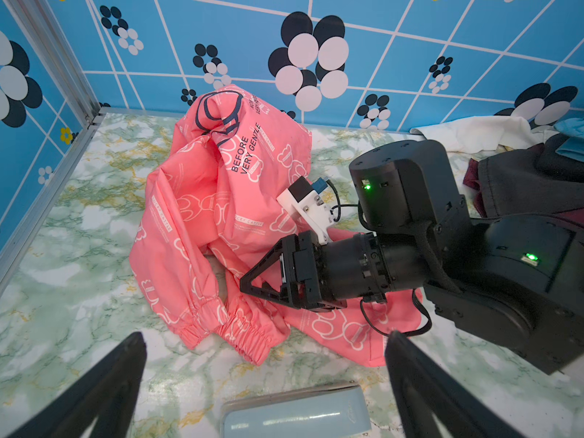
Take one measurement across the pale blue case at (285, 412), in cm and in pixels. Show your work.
True span ~ 14.1 cm
Edges: (221, 416), (367, 409)
Span in pixels = sqrt((367 - 221)**2 + (416 - 409)**2) = 146 px
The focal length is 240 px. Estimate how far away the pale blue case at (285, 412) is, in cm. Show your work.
Depth = focal length * true span / span in pixels = 240 * 14.1 / 146 = 23.2 cm
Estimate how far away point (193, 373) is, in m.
0.282
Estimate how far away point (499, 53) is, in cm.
44.8
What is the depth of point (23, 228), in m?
0.404
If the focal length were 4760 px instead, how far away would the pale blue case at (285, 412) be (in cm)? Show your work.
Depth = focal length * true span / span in pixels = 4760 * 14.1 / 146 = 459.7 cm
